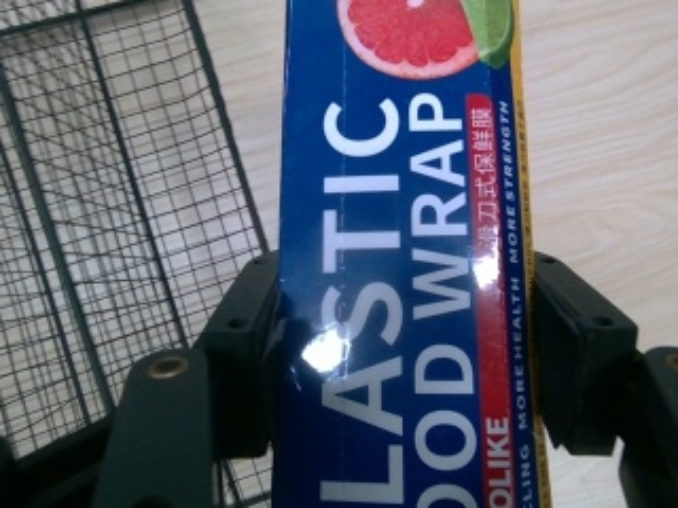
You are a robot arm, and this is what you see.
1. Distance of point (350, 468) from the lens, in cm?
7.8
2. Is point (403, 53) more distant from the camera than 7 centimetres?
Yes
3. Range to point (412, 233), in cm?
8.4
